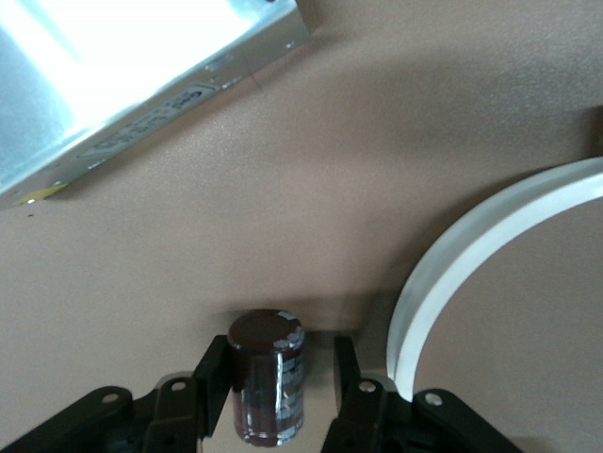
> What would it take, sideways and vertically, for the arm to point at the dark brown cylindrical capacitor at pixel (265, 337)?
The move is 0.2 inches to the left and 0.9 inches up.
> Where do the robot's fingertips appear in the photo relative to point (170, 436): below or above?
In the photo, the robot's fingertips are above point (170, 436).
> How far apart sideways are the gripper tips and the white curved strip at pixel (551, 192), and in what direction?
Something like 3.3 inches to the right.
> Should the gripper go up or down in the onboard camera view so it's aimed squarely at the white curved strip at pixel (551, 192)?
Up, in its own frame.
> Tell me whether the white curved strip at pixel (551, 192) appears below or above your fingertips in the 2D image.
The white curved strip at pixel (551, 192) appears above the fingertips in the 2D image.
